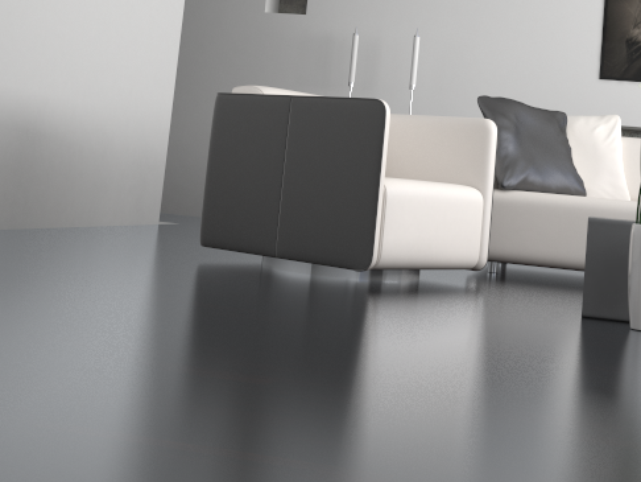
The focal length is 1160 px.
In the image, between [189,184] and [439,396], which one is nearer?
[439,396]

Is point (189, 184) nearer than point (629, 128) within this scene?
No

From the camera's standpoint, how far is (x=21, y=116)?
17.5 ft

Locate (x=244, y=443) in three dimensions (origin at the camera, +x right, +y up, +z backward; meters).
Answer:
(-0.10, -0.27, -1.66)

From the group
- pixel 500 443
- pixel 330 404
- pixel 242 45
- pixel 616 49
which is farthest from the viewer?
pixel 242 45

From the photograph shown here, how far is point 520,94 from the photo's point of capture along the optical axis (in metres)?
7.70

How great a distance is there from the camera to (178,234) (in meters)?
6.16

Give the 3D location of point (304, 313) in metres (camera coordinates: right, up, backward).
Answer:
(-0.04, -0.19, -3.20)

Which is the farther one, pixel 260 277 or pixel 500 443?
pixel 260 277

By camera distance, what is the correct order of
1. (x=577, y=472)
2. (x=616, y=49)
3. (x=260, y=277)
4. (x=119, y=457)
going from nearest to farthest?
(x=119, y=457) < (x=577, y=472) < (x=260, y=277) < (x=616, y=49)

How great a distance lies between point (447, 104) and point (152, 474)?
21.6 ft

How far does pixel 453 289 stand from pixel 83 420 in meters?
2.74

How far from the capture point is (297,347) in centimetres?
257

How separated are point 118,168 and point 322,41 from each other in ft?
7.51

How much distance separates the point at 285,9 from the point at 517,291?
14.6 ft

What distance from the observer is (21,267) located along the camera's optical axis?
12.3 ft

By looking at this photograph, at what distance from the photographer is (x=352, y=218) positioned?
420cm

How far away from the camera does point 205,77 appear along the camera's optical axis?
27.3 ft

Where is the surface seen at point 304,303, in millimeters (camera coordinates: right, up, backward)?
(-46, -173, -3454)

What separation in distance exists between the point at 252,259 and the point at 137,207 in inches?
74.2

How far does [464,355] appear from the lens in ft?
8.77

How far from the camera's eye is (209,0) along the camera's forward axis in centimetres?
832

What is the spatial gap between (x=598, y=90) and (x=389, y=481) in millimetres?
6399
